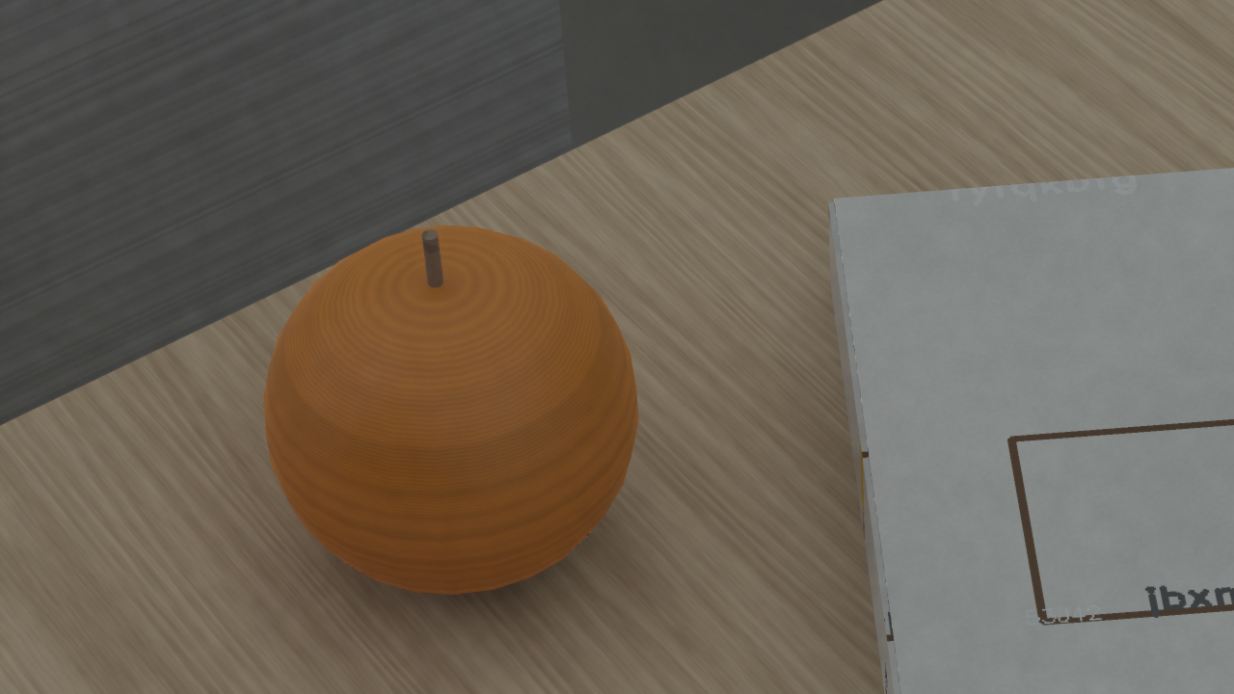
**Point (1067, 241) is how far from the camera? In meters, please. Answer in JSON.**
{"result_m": 0.668}

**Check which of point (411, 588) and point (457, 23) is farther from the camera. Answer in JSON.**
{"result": "point (457, 23)"}

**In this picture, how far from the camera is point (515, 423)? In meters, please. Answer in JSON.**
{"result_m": 0.609}

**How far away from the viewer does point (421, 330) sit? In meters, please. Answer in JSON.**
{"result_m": 0.611}

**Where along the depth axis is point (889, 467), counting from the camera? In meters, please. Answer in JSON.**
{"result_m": 0.631}

